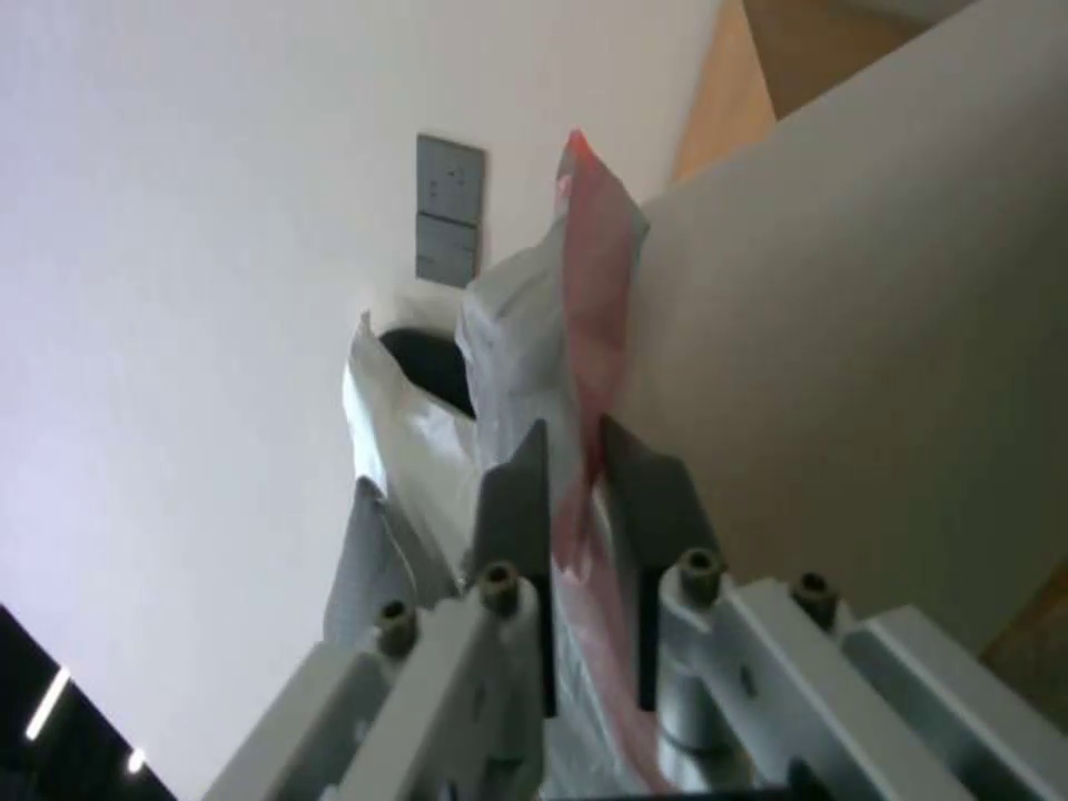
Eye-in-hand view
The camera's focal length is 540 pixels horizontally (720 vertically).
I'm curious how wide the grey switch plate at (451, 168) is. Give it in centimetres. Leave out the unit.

9.1

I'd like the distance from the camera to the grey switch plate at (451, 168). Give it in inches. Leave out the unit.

28.7

